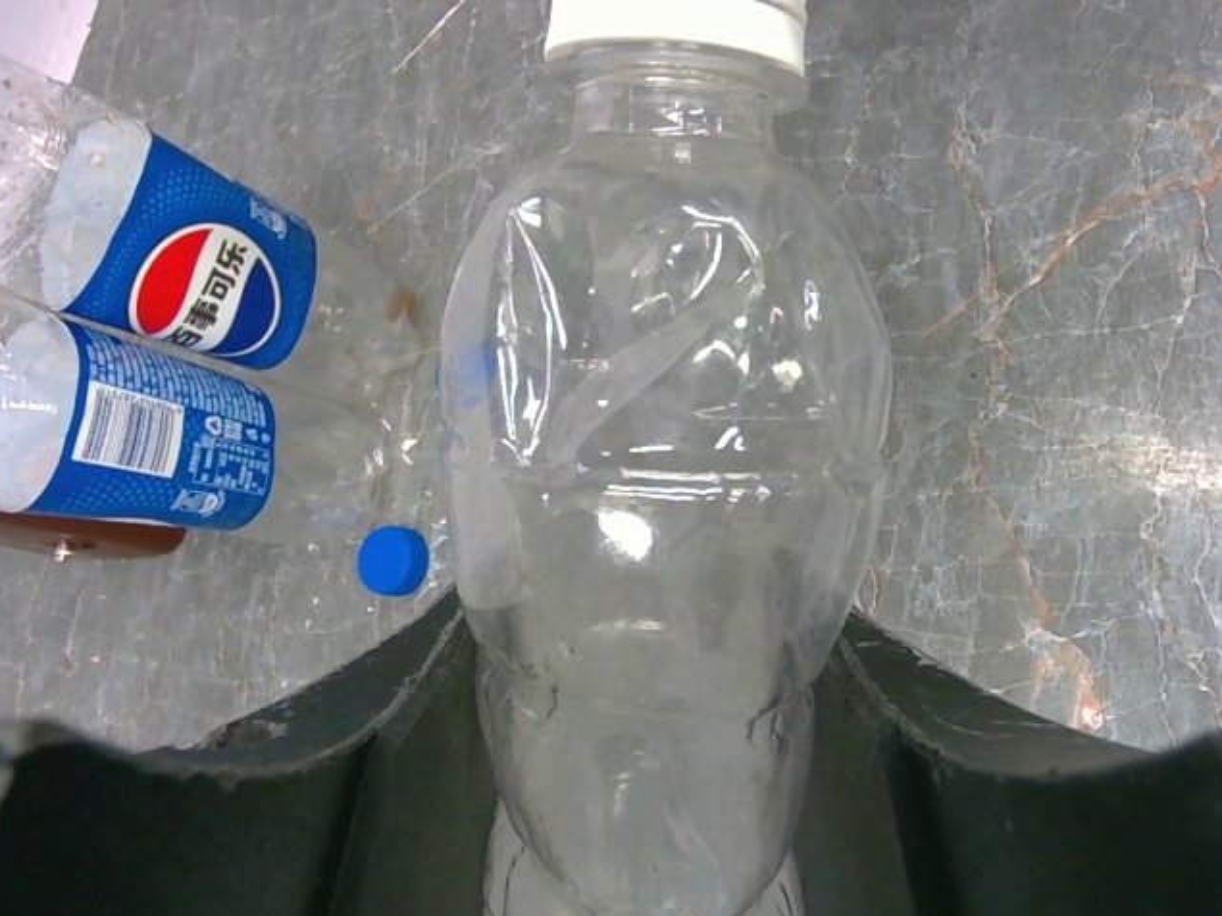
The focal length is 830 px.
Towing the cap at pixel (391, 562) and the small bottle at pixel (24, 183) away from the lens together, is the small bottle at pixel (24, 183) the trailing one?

Yes

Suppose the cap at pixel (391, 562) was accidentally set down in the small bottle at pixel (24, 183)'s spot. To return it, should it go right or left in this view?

Right

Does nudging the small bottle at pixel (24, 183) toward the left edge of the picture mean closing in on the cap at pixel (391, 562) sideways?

No

